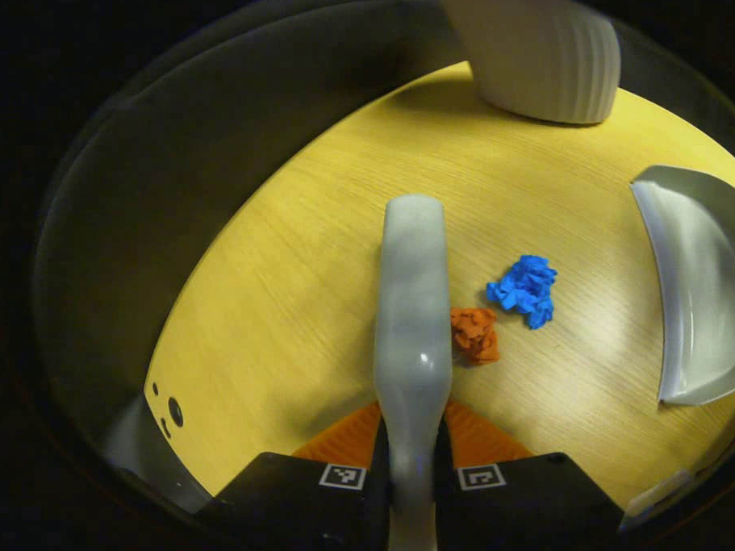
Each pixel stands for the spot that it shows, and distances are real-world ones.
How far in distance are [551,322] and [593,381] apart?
0.181 feet

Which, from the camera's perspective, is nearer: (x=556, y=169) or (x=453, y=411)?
(x=453, y=411)

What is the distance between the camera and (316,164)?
276 millimetres

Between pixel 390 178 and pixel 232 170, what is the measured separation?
0.606 feet

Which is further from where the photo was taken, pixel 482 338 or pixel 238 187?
pixel 238 187

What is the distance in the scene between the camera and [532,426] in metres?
0.107

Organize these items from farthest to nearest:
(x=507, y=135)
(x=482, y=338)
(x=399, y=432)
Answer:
(x=507, y=135), (x=482, y=338), (x=399, y=432)

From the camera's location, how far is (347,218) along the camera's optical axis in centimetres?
22.2

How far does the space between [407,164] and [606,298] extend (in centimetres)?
20.9

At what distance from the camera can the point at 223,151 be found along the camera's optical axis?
222 millimetres

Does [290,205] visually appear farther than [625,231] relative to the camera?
Yes

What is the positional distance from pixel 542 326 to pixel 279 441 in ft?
0.747

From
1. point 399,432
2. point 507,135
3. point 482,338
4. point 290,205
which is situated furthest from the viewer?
point 290,205

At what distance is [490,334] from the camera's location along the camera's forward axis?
130mm

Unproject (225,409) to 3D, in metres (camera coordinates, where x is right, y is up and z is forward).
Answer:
(-0.154, -0.150, 0.203)

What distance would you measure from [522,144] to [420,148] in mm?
100

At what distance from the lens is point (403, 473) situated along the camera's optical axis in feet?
0.262

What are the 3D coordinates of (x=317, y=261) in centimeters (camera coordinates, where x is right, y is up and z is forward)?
(-4.3, 1.3, 21.6)

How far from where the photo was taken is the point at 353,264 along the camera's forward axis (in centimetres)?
20.0

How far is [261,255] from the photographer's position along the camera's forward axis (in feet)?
0.824

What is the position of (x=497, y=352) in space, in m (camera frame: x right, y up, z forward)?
(0.074, -0.051, 0.129)

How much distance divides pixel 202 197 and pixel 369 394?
0.940 feet

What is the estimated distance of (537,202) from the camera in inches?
6.19
